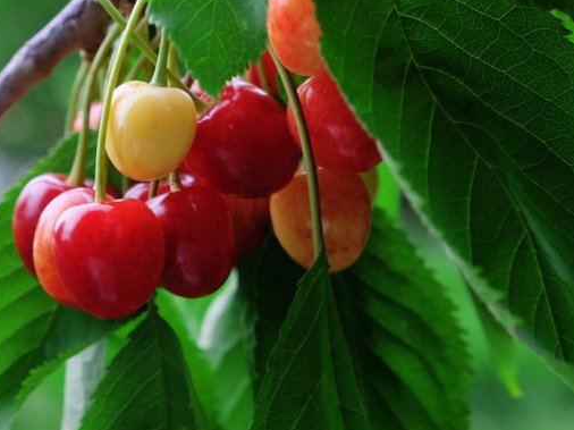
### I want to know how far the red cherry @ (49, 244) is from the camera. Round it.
30 cm

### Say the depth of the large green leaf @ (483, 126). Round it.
27 cm

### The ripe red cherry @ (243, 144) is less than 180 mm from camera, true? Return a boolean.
false

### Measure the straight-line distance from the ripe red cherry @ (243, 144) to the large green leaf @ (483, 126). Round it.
5 cm

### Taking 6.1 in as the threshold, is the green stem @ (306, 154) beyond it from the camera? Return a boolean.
true

